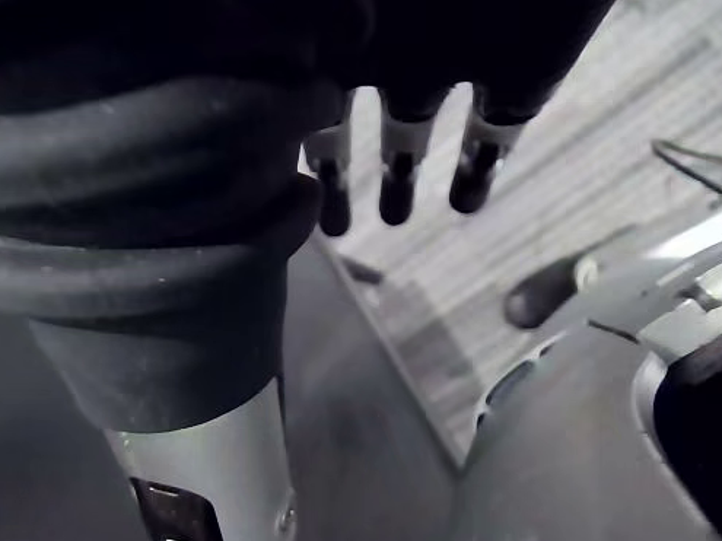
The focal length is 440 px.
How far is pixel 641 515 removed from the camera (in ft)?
0.245

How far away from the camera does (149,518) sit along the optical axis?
0.251 ft

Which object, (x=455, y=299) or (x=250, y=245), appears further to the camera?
(x=455, y=299)

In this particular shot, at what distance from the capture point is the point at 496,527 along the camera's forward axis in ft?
0.301

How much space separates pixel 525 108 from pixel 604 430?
86 mm

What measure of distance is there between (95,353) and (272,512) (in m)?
0.047

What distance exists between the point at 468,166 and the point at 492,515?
0.119 metres

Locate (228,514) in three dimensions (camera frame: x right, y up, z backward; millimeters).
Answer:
(-24, -43, -78)

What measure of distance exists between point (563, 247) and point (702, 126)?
0.195m

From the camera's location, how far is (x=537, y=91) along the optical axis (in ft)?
0.369

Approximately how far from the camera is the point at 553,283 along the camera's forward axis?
551 millimetres

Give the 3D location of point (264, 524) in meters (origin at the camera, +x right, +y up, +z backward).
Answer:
(-0.018, -0.048, -0.085)

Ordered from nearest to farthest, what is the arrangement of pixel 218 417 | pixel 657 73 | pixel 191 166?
pixel 191 166 < pixel 218 417 < pixel 657 73

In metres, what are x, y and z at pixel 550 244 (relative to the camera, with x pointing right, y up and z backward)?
(0.238, 0.033, -0.554)

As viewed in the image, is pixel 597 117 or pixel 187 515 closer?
pixel 187 515

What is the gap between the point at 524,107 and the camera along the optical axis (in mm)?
122

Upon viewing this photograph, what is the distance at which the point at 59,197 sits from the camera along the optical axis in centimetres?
4.8

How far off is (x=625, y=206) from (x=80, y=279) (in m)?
0.586

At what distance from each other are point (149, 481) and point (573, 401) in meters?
0.093

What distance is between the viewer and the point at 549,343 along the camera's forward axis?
0.461ft

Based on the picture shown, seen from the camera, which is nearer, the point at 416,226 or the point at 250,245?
the point at 250,245

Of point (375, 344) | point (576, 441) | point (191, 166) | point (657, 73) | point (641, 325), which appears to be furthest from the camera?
point (657, 73)

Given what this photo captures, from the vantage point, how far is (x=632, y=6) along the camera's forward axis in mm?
519
